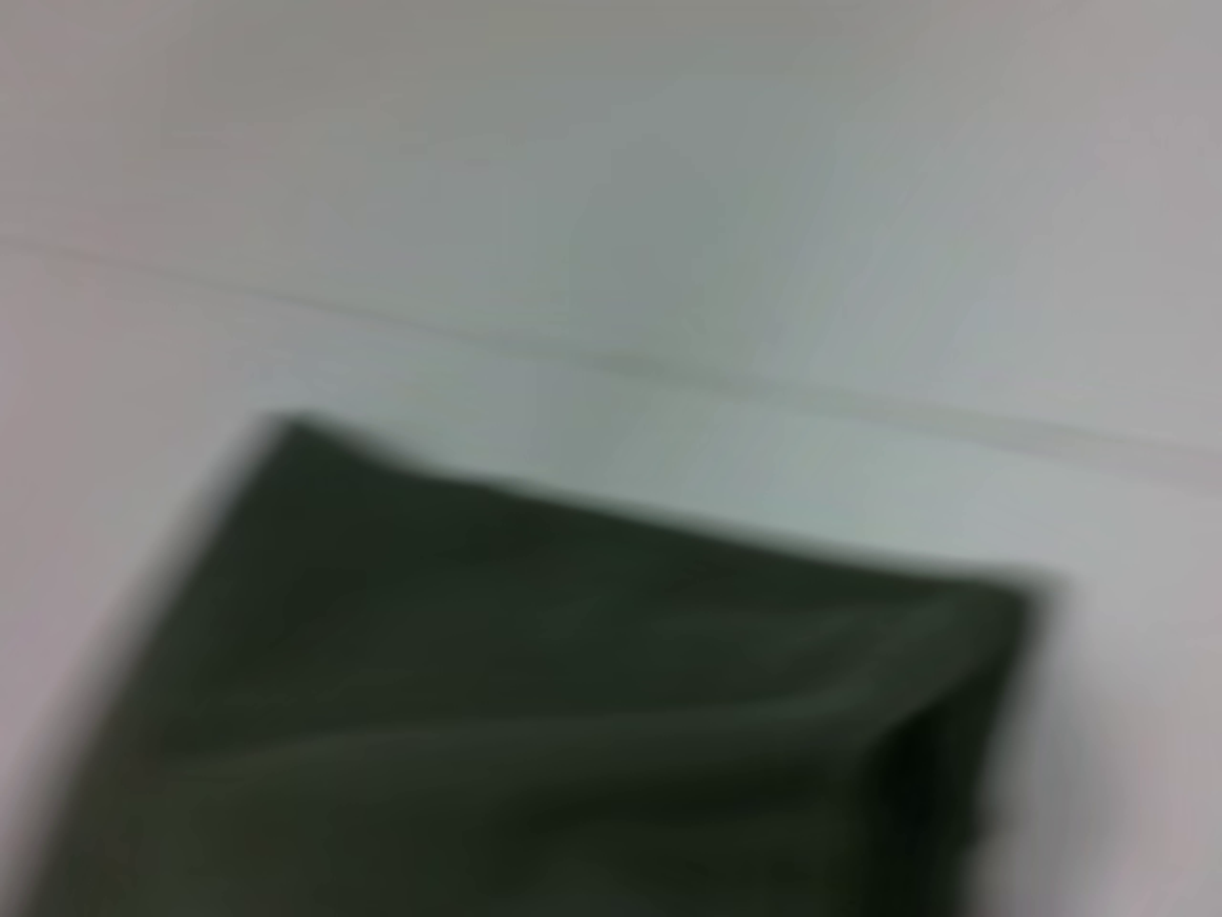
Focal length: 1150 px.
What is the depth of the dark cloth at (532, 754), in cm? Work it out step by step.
Physical span ≈ 24.7 cm
Edges: (140, 663), (967, 855)
Span in the image = √((967 − 140)² + (855 − 663)²) = 849 px
Depth = focal length × physical span / span in the image = 1150 × 24.7 / 849 = 33.5 cm
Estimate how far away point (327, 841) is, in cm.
31.2
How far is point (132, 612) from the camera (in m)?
0.372
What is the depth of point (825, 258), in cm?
41.1
